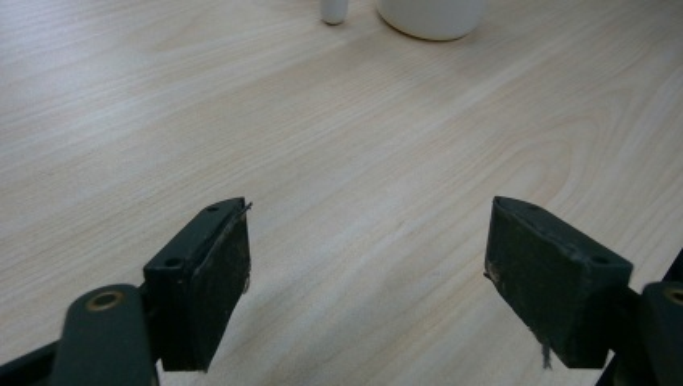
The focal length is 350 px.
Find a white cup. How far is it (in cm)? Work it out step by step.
Location: (430, 20)
Endpoints: (385, 20), (479, 20)
Size in the image = 479 - 385 = 94 px
True size ≈ 5.8 cm
Distance from the camera = focal length * true size / size in the image = 350 * 5.8 / 94 = 21.6 cm
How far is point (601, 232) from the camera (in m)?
0.150
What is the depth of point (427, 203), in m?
0.149
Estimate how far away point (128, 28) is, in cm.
19.9
